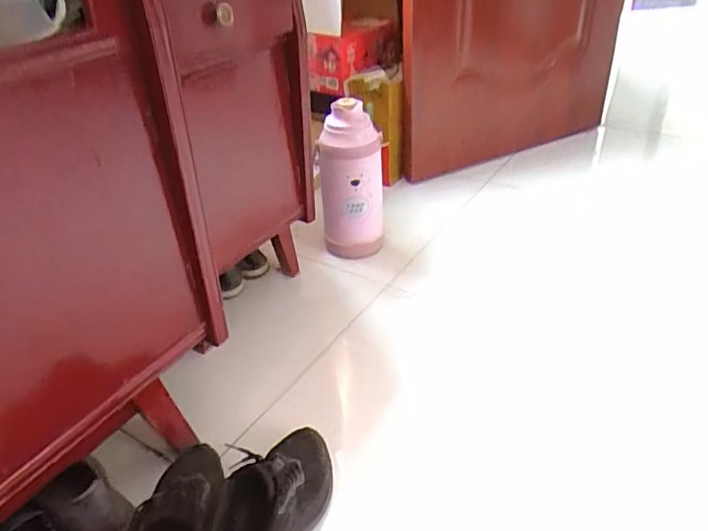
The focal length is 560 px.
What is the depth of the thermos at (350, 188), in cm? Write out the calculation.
Edges: (347, 97), (353, 259)
Physical size across the line of sight ≈ 37.7 cm
Apparent size = √((353 − 347)² + (259 − 97)²) = 162 px
Depth = focal length × physical size / apparent size = 560 × 37.7 / 162 = 130.3 cm
